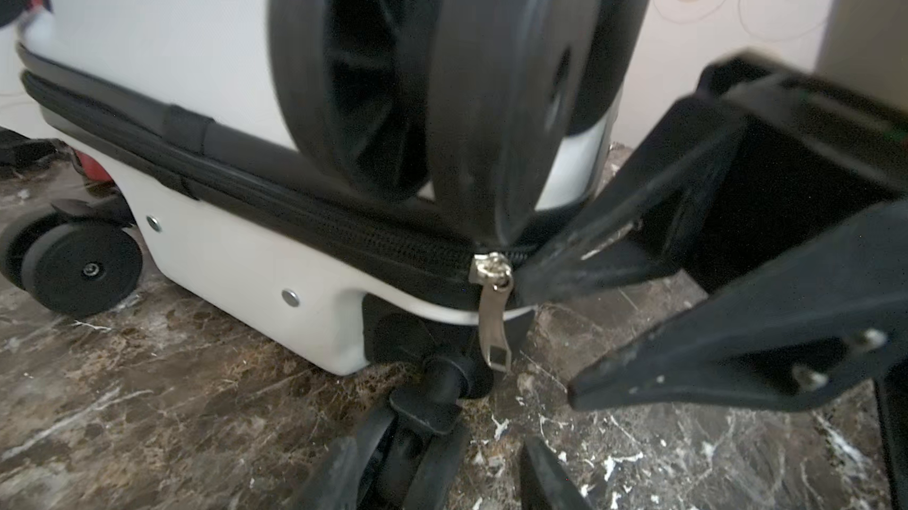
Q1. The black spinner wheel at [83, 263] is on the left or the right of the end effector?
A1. That's left.

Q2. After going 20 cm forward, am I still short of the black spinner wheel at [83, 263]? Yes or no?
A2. no

